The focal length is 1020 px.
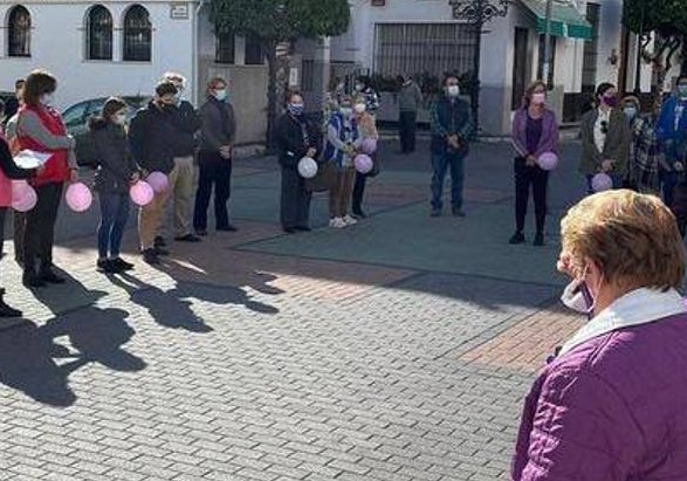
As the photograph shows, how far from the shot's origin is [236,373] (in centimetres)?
674

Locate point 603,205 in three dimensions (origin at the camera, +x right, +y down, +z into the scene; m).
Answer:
(0.56, -0.08, 2.26)

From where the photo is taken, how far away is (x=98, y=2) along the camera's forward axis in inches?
852

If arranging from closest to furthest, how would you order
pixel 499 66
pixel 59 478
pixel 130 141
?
pixel 59 478
pixel 130 141
pixel 499 66

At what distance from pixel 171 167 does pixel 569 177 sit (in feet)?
30.9

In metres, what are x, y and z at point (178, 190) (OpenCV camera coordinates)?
(-1.77, -0.54, 10.90)

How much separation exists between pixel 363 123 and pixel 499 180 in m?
5.53

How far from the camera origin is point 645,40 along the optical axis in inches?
1281

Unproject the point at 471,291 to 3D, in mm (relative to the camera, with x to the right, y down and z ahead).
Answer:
(1136, 452, 9376)

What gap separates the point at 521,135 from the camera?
1111 centimetres

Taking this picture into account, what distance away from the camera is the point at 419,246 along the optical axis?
11.5 m

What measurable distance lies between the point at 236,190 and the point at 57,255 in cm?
547

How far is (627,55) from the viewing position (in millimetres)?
33013

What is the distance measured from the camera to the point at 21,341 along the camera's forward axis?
7.25 m

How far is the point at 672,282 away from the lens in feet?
7.15

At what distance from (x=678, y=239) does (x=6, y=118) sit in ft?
34.2

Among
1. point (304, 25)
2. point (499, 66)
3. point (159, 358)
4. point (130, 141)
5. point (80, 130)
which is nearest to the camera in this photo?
point (159, 358)

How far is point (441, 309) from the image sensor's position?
8687 mm

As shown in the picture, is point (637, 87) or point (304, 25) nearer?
point (304, 25)

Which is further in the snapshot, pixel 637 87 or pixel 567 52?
pixel 637 87

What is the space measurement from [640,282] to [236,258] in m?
8.57

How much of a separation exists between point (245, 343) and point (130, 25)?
50.9 feet

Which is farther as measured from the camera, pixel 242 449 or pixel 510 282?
pixel 510 282
